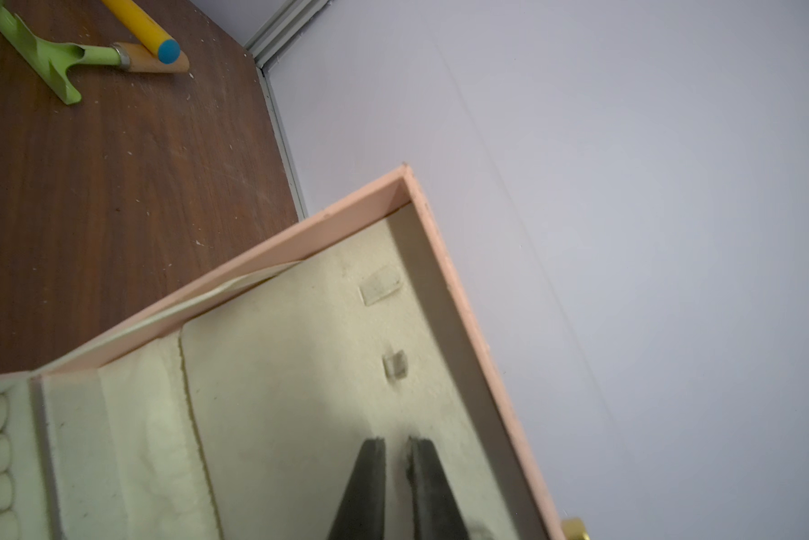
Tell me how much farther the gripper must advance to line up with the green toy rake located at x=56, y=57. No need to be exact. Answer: Approximately 0.24 meters
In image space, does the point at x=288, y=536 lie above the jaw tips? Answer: No
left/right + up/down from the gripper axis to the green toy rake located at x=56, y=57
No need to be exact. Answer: Left: 0.28 meters / up: 0.12 meters
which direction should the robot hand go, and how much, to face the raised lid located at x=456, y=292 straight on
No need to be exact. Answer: Right: 0.02 meters / up: 0.04 meters
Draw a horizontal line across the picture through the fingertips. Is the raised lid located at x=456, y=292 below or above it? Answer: Above
